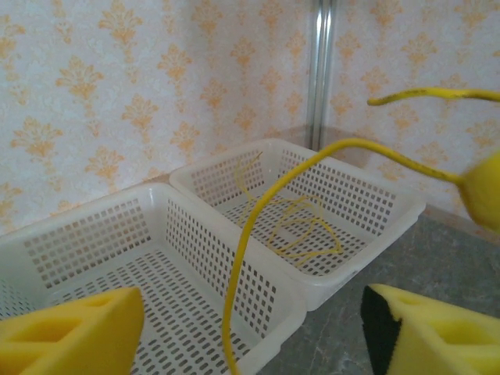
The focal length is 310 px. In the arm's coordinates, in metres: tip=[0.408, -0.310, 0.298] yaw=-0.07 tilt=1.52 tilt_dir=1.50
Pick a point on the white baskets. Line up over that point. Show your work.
White baskets: pixel (87, 235)
Spot straight below the gripper: below the picture
Offset right in the picture ≈ -0.254 m
Offset up in the picture ≈ 0.301 m
Picture right, in the arm's axes = (cos(yaw), sin(yaw)) = (cos(-0.07), sin(-0.07)) = (0.998, -0.070)
Picture up, in the arm's axes = (-sin(yaw), cos(yaw)) = (0.070, 0.998)
Move = offset right × picture right + offset up × picture up = -0.254 × (0.998, -0.070) + 0.301 × (0.070, 0.998) = (-0.232, 0.318) m
Target = tip + move = (0.408, -0.310) + (-0.232, 0.318) = (0.176, 0.008) m
Length of the move = √((-0.232)² + 0.318²) = 0.394 m
Lined up to begin with (within 0.02 m)? 0.394 ≥ 0.02, so no
